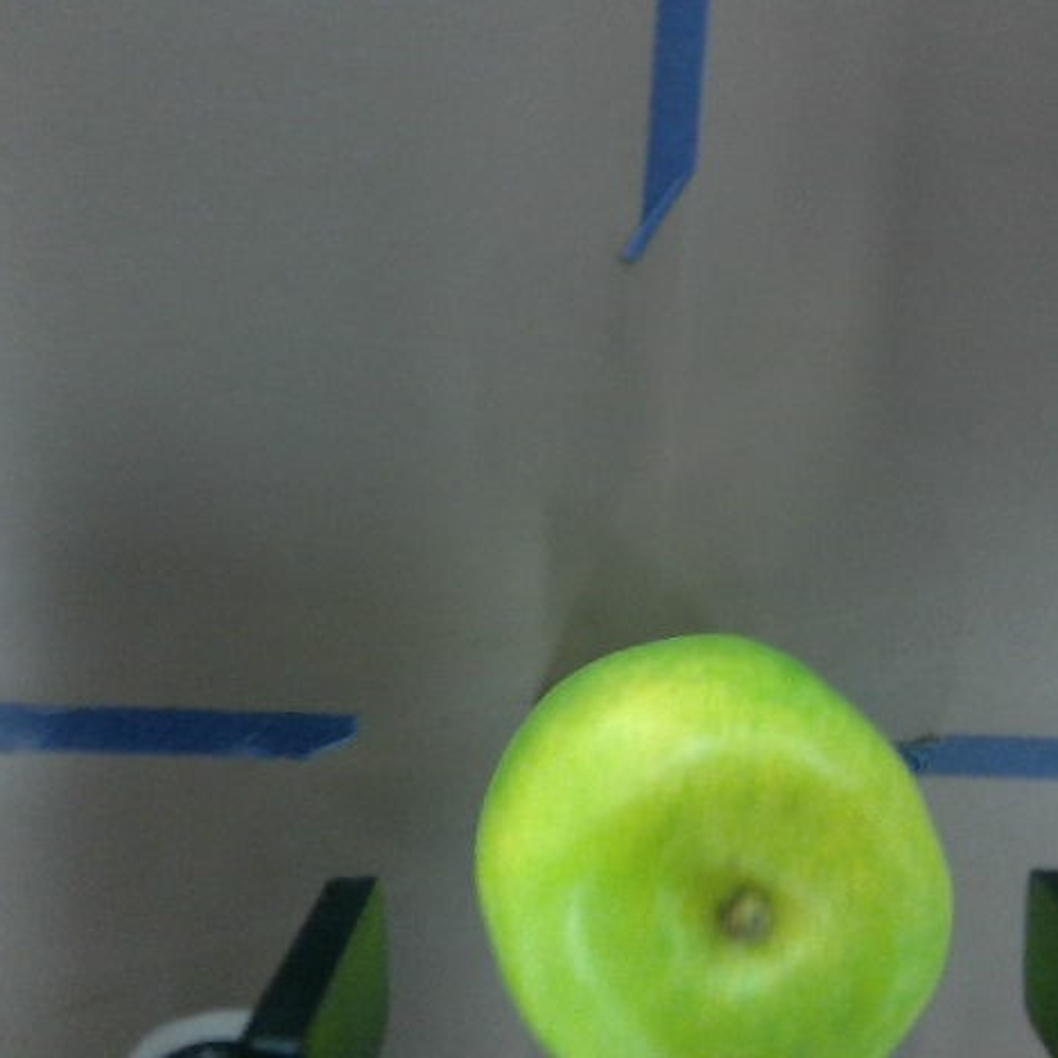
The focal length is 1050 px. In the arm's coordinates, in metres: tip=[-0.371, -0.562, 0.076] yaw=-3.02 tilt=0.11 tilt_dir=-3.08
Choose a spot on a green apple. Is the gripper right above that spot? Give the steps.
Green apple: pixel (713, 878)
Where the gripper would land: (687, 868)
Gap right in the image ~ 0.004 m
Gap up in the image ~ -0.001 m
Image right, in the arm's axes = (cos(yaw), sin(yaw)) = (cos(-3.02), sin(-3.02)) = (-0.993, -0.121)
Image up, in the arm's axes = (-sin(yaw), cos(yaw)) = (0.121, -0.993)
Move = gap right * image right + gap up * image up = 0.004 * (-0.993, -0.121) + (-0.001) * (0.121, -0.993) = (-0.004, 0.001) m
New position = tip + move = (-0.371, -0.562) + (-0.004, 0.001) = (-0.375, -0.561) m
Distance to move = sqrt((-0.004)**2 + 0.001**2) = 0.004 m
Lined up (within 0.02 m)? 0.004 < 0.02, so yes
